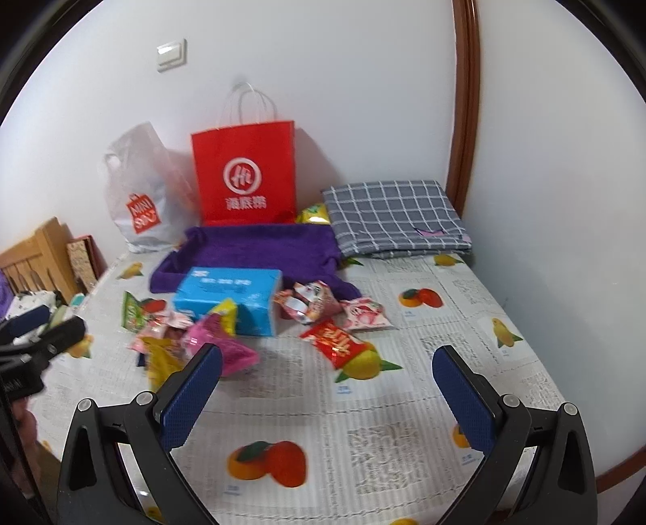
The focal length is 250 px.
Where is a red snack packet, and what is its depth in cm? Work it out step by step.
Location: (335, 343)
Edge pixels: (316, 324), (353, 357)
Apparent size = √((353 − 316)² + (357 − 324)²) = 50 px
Actual size ≈ 6.6 cm
Distance from the camera = focal length × actual size / apparent size = 250 × 6.6 / 50 = 33.0 cm
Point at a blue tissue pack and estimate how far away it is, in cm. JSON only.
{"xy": [252, 288], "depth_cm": 33.0}
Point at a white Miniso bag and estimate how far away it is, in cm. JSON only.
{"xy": [151, 201], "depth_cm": 45.7}
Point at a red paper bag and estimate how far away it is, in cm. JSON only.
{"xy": [243, 164], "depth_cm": 48.2}
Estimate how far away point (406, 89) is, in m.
0.50
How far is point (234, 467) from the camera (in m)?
0.18
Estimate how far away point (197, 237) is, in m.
0.53
